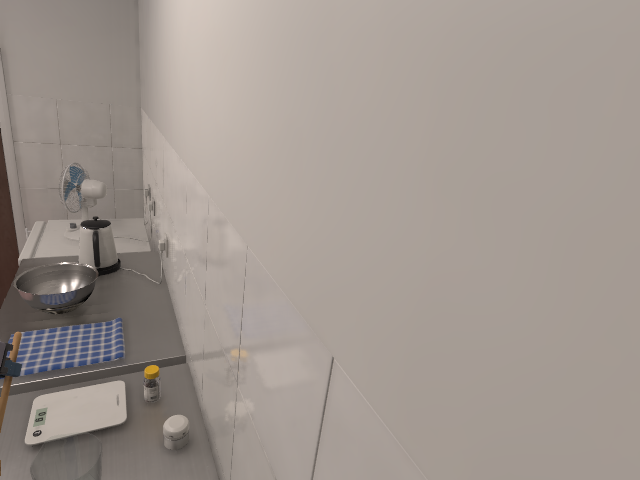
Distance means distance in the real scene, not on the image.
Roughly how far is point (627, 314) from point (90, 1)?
311.0cm

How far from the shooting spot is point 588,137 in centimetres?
17.5

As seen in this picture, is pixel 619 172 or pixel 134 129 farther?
pixel 134 129

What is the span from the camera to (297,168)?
17.90 inches

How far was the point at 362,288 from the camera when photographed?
345 millimetres

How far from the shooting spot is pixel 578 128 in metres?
0.179

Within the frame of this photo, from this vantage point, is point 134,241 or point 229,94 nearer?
point 229,94

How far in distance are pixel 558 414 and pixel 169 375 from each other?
123.0cm

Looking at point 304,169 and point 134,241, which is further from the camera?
point 134,241

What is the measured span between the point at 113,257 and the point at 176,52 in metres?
1.000

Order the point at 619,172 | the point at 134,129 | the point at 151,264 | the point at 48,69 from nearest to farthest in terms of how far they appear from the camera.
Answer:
the point at 619,172
the point at 151,264
the point at 48,69
the point at 134,129

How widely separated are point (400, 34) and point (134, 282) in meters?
1.717

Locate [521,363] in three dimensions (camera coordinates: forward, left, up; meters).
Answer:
(0.210, -0.109, -0.067)

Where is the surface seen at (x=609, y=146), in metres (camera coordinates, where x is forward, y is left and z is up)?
(0.168, -0.125, 0.040)

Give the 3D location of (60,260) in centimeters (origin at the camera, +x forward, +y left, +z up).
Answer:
(181.9, 121.1, -9.6)

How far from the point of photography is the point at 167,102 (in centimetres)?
146.2

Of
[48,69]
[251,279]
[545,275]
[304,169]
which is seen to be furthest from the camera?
[48,69]

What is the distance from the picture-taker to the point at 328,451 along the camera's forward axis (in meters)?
0.418

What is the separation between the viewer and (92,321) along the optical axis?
142.2 cm

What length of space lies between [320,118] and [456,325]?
9.80 inches

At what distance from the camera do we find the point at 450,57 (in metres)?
0.244

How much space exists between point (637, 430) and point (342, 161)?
0.908ft

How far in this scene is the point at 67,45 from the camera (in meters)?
2.434
